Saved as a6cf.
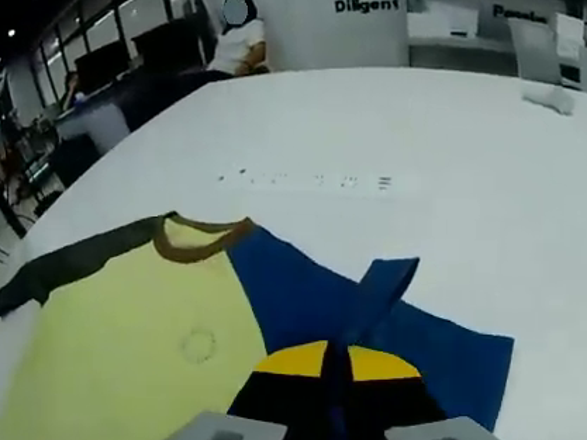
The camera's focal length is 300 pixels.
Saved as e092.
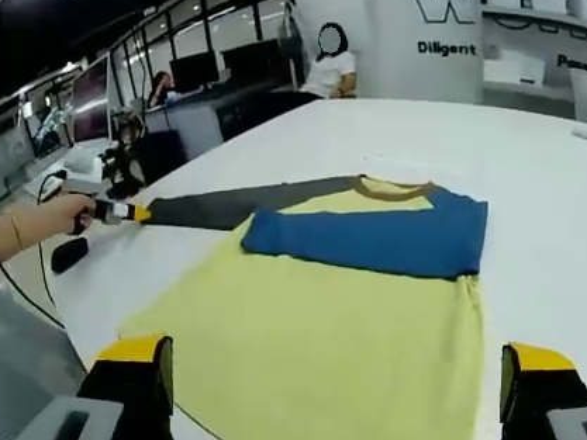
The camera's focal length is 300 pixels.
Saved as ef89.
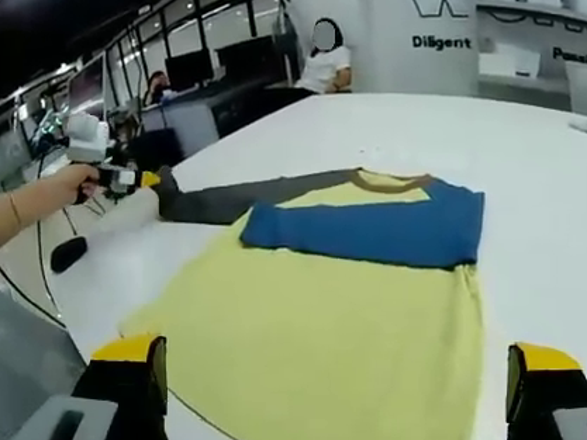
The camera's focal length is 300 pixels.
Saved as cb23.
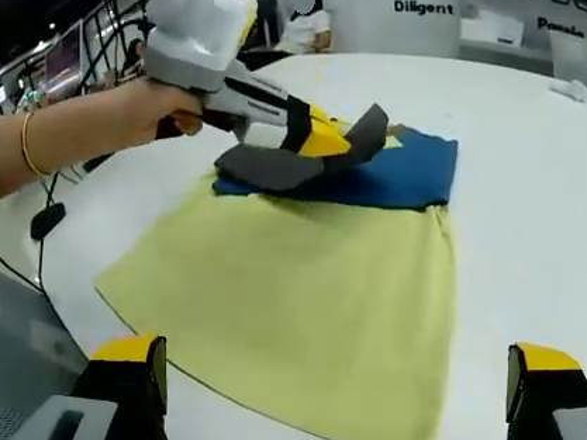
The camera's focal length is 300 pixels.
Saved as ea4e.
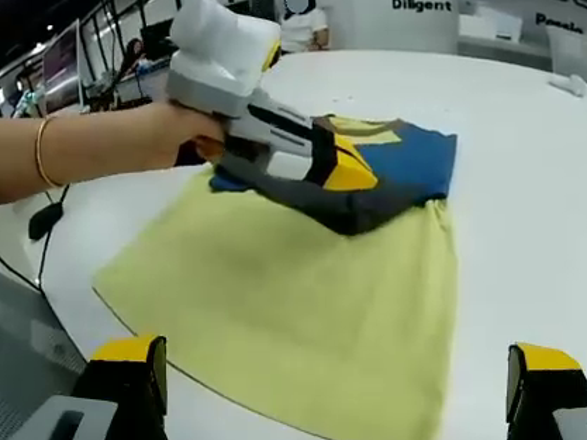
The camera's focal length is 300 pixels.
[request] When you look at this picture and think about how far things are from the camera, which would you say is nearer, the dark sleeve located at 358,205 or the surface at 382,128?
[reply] the dark sleeve located at 358,205
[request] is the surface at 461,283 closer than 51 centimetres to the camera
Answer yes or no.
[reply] yes
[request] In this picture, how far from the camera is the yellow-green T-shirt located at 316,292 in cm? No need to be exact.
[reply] approximately 24 centimetres
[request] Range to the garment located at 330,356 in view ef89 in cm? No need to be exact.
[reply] approximately 24 centimetres
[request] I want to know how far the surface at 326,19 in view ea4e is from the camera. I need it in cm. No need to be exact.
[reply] approximately 187 centimetres
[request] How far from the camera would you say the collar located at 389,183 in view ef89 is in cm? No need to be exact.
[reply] approximately 45 centimetres
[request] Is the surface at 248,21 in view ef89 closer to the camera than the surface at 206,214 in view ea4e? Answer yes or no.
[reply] no
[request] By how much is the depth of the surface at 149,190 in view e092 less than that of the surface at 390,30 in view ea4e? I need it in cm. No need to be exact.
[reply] 147 centimetres
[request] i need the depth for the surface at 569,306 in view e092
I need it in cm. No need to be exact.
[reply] approximately 19 centimetres
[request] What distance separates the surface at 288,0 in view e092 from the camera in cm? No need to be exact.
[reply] approximately 218 centimetres
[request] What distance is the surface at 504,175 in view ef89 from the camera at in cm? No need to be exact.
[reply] approximately 41 centimetres
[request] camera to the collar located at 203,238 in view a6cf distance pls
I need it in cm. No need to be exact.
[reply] approximately 32 centimetres
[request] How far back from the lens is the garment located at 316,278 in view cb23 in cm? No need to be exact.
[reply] approximately 26 centimetres
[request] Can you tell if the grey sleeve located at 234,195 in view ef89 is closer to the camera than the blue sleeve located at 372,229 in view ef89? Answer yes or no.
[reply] no
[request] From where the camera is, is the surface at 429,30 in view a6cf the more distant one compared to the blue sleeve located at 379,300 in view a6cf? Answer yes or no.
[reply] yes
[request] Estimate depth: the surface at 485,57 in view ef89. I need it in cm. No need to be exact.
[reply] approximately 145 centimetres
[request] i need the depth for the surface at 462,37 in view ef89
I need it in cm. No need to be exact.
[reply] approximately 186 centimetres
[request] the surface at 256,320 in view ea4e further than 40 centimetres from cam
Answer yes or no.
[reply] no
